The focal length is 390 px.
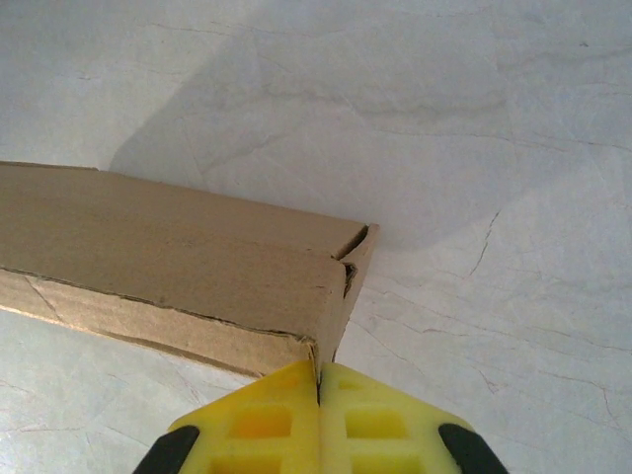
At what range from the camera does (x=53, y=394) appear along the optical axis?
11.40 inches

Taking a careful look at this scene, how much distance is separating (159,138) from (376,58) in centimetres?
15.7

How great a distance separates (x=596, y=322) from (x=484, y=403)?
3.34 inches

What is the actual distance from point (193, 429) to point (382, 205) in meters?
0.206

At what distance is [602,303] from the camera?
0.235m

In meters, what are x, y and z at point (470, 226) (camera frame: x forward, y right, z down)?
(0.244, 0.100, -0.007)

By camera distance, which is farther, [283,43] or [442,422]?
[283,43]

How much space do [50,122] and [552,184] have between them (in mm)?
347

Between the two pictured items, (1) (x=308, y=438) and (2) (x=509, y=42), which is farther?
(2) (x=509, y=42)

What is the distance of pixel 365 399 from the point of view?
73 millimetres

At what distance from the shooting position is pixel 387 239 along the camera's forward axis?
0.252 m

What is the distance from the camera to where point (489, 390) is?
0.246 meters

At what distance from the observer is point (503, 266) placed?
24.2 cm

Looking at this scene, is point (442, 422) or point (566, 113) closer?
point (442, 422)

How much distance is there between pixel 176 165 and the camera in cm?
27.0

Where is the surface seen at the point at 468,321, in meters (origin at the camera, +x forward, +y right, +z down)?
(0.246, 0.100, 0.053)

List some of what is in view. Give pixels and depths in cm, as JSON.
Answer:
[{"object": "counter", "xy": [514, 127], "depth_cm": 23.9}]

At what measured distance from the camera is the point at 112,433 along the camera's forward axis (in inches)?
11.17
